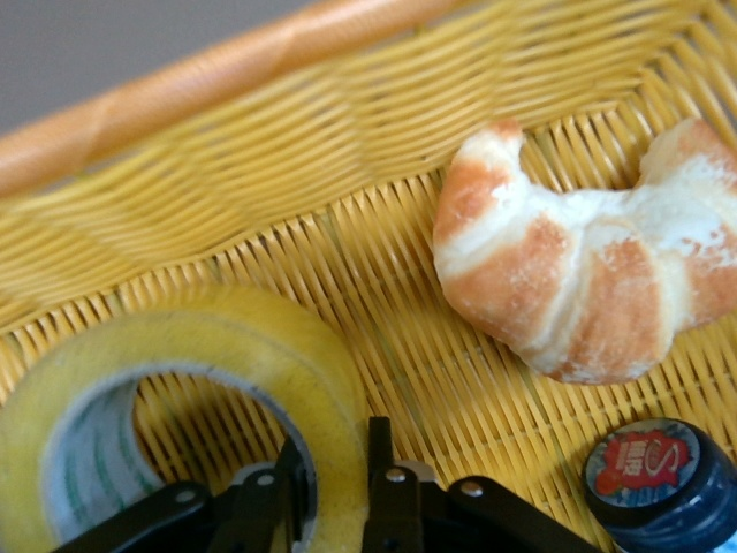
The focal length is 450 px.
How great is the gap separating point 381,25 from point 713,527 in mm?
173

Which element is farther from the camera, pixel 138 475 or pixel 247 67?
pixel 138 475

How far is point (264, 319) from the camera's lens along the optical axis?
0.13 metres

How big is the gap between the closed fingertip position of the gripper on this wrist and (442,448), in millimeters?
44

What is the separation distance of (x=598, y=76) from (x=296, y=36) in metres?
0.10

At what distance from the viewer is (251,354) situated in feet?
0.40

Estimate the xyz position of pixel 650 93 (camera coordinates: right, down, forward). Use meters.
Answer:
(0.095, -0.063, 0.151)

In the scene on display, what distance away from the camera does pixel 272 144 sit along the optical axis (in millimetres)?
123

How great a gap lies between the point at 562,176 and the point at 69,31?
18.9 cm

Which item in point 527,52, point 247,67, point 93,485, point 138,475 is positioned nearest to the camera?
point 247,67

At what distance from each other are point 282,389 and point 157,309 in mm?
42

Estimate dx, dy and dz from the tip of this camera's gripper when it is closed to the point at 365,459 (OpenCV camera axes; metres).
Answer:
(0.009, -0.007, -0.034)

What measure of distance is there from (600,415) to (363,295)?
0.350ft

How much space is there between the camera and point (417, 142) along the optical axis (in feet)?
0.48

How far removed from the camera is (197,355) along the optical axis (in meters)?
0.12

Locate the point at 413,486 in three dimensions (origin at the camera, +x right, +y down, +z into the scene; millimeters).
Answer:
(11, 52, 110)

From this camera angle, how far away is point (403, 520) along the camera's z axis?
0.09 m

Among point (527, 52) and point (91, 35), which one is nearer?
point (527, 52)

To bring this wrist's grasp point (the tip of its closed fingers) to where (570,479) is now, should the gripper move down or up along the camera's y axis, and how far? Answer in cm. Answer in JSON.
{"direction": "down", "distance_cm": 2.2}

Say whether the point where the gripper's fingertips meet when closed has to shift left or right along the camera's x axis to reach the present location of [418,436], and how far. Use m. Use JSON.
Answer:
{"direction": "right", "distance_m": 0.030}

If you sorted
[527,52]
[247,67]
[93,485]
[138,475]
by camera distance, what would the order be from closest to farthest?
1. [247,67]
2. [527,52]
3. [93,485]
4. [138,475]

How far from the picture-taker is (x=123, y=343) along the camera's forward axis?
12.1 cm

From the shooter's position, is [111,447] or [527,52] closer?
[527,52]

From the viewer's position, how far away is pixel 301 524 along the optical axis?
128mm

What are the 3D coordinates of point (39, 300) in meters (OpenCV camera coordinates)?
(-0.117, 0.008, 0.156)

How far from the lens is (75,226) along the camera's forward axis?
124 millimetres

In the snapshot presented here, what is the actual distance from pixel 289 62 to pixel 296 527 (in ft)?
0.41
